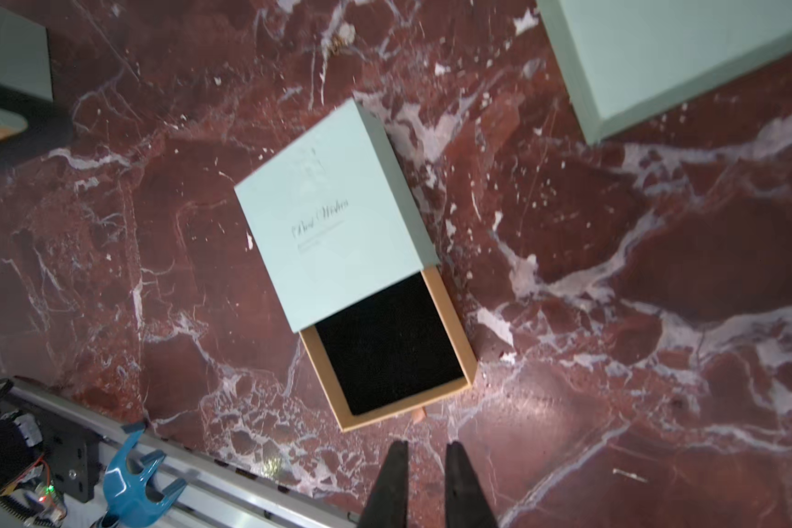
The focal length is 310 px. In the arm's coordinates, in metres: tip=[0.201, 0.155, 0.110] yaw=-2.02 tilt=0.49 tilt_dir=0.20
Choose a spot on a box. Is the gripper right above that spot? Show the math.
Box: pixel (336, 224)
Where the gripper would land: (471, 362)
Gap right in the picture ≈ -0.073 m
Gap up in the picture ≈ 0.071 m
Picture right, in the arm's axes = (cos(yaw), sin(yaw)) = (cos(-2.02), sin(-2.02)) = (-0.434, -0.901)
Picture up, in the arm's axes = (-sin(yaw), cos(yaw)) = (0.901, -0.434)
Move = gap right × picture right + gap up × picture up = -0.073 × (-0.434, -0.901) + 0.071 × (0.901, -0.434) = (0.096, 0.035) m
Target = tip + move = (0.201, 0.155) + (0.096, 0.035) = (0.297, 0.190) m
Length of the move = √(0.096² + 0.035²) = 0.102 m
Lined up (within 0.02 m)? 0.102 ≥ 0.02, so no
